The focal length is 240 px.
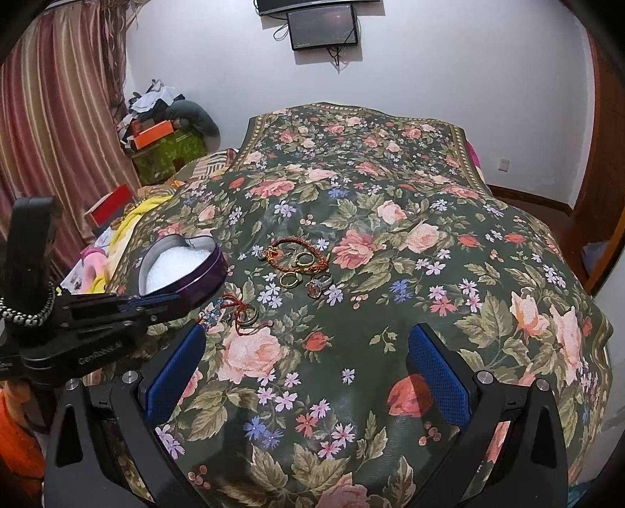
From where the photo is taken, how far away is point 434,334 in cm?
9.2

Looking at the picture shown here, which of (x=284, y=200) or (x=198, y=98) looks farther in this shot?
(x=198, y=98)

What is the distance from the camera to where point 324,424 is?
117mm

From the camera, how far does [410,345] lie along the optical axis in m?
0.107

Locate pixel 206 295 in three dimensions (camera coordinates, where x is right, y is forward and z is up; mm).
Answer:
(-98, 229, -37)

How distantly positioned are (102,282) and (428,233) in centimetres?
60.2

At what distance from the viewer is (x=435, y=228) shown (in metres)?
0.200

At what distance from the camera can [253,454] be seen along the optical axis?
0.107m

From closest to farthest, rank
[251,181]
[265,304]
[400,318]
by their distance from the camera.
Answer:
[400,318], [265,304], [251,181]

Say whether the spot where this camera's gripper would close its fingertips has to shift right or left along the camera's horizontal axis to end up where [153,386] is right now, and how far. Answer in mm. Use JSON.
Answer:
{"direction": "left", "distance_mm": 51}

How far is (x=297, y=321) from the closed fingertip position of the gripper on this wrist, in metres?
0.076

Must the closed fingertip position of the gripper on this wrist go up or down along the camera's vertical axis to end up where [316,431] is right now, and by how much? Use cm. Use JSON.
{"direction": "down", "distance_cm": 6.4}

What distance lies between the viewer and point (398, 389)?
10.8 centimetres

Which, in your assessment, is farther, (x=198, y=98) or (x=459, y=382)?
(x=198, y=98)

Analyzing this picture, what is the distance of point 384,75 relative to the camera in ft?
3.556

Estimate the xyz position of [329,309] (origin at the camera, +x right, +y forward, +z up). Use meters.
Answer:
(0.020, 0.195, -0.042)

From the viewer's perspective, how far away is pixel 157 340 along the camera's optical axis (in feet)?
0.622

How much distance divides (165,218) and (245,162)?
33.6 centimetres

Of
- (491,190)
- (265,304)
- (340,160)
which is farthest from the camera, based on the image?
(491,190)

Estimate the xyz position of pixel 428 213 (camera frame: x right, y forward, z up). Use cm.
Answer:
(13.1, 22.9, 4.8)

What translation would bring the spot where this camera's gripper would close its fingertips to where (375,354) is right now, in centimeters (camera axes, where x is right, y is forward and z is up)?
(4.4, 0.9, -2.3)

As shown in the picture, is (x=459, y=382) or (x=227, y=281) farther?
(x=227, y=281)

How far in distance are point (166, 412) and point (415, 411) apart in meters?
0.112

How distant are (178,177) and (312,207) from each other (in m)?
1.100

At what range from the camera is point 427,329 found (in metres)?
0.098

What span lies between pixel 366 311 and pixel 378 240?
3.99 inches

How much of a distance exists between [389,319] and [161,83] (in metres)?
1.995
